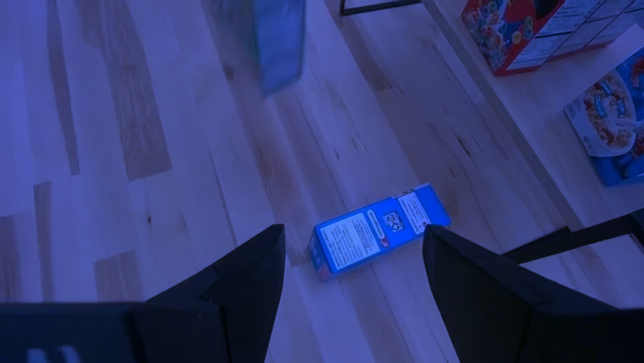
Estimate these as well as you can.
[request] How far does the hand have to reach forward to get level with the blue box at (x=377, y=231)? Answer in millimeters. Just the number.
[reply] 155
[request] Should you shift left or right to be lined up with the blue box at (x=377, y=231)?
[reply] right
